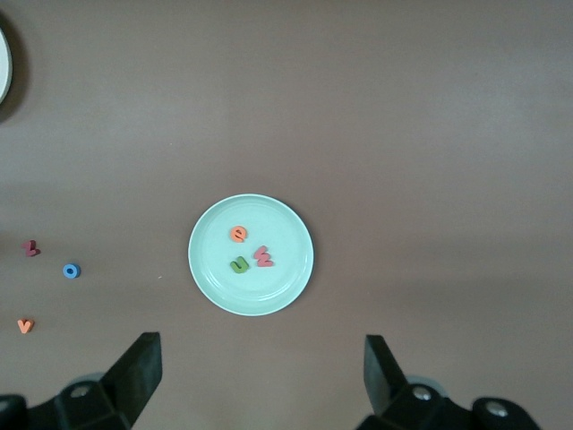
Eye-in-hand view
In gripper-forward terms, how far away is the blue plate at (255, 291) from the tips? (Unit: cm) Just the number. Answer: 40.5
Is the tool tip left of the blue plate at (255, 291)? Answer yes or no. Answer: no
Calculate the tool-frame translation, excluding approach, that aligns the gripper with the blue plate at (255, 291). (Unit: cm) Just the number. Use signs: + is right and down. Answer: [-4.1, 11.3]
